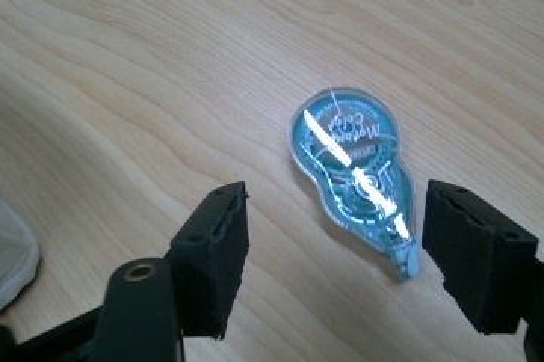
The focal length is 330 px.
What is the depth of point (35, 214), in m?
0.14
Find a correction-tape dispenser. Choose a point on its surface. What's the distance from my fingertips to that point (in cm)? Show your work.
Where the fingertips would meet: at (333, 199), depth ≈ 11.2 cm
Correction-tape dispenser: at (342, 133), depth ≈ 14.5 cm
Forward = object depth − fingertip depth = 14.5 − 11.2 = 3.3 cm
Right of the fingertips ≈ 0.6 cm
Down from the fingertips ≈ -2.7 cm
Total distance = √(forward² + right² + down²) = √(3.3² + 0.6² + (-2.7)²) = 4.3 cm
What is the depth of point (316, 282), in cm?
13.4
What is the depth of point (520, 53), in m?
0.19
